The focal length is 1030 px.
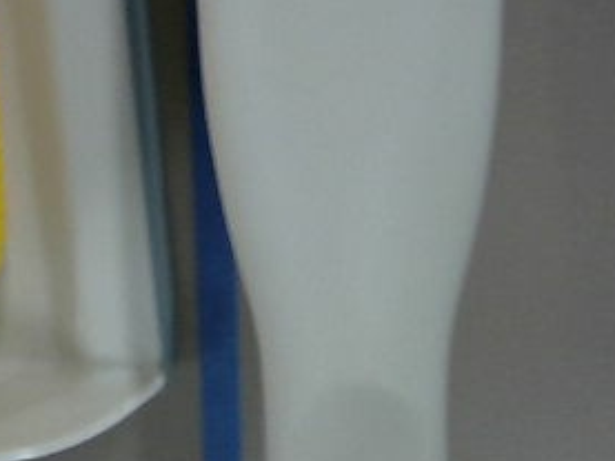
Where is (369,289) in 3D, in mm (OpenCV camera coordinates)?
(8, 7, 130)

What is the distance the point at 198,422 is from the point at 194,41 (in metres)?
0.096

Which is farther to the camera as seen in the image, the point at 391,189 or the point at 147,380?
the point at 147,380

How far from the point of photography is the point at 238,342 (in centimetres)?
25.3

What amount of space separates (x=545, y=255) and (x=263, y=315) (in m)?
0.125

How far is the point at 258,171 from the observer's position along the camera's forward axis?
0.130 metres

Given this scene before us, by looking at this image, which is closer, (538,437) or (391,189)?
(391,189)

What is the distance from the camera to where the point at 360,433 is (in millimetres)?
132

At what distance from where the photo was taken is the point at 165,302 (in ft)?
0.814

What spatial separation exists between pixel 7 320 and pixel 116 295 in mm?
29

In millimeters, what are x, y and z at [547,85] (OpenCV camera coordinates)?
(54, -33, 233)

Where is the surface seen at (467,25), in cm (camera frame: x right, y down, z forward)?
(2.0, -2.5, 12.7)

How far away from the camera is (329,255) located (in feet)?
0.424

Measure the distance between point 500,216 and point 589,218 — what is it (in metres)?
0.020

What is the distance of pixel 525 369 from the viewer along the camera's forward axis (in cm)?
25.1

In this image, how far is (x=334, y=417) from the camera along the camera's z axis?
132 mm

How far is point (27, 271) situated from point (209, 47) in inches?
5.11

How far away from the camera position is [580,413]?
254 mm

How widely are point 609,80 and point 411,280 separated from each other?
0.122 meters

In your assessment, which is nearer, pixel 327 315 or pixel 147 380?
pixel 327 315

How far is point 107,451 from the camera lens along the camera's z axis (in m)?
0.263
